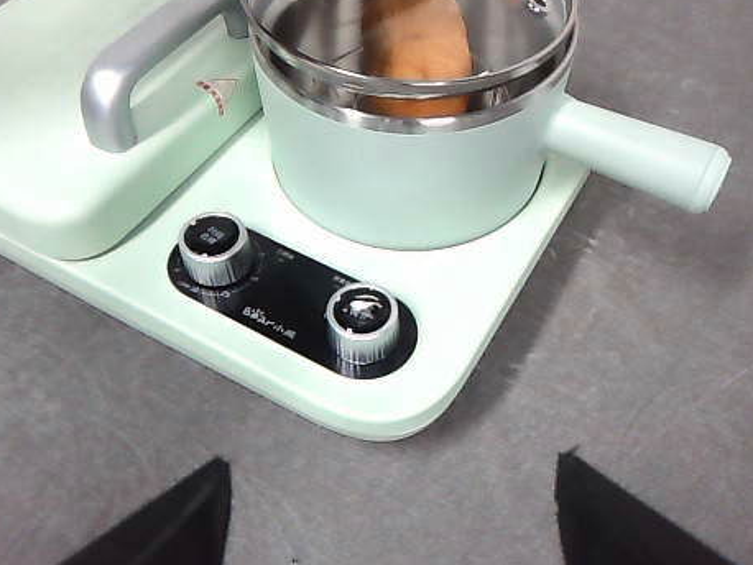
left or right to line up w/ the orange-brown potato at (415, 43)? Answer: right
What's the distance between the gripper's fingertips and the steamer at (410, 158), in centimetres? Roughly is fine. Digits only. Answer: 23
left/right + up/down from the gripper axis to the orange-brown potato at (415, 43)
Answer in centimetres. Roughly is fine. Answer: 1 to the right, then 6 up
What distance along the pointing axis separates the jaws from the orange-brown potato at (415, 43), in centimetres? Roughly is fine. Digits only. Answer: 27
